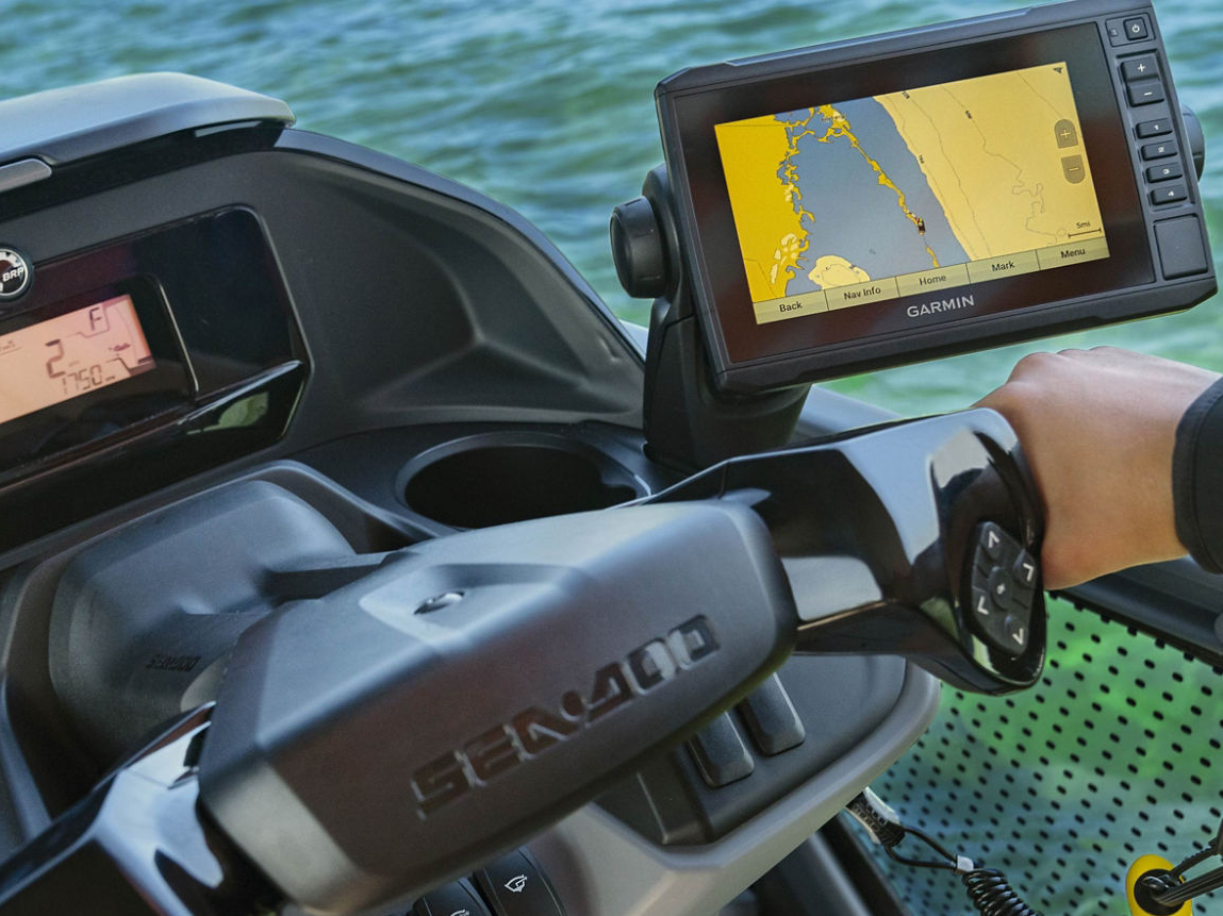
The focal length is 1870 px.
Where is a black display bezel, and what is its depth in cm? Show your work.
Pixel: (859, 82)
Opposite edges: (680, 218), (1127, 154)
Size in the image = √((1127 − 680)² + (218 − 154)²) = 452 px
Actual size ≈ 19.3 cm
Depth = focal length × actual size / size in the image = 1870 × 19.3 / 452 = 79.8 cm
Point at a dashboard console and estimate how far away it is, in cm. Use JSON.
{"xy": [27, 399], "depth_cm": 82.6}
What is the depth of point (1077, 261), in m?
0.809
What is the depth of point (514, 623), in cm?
51.7
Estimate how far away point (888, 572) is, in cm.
60.2
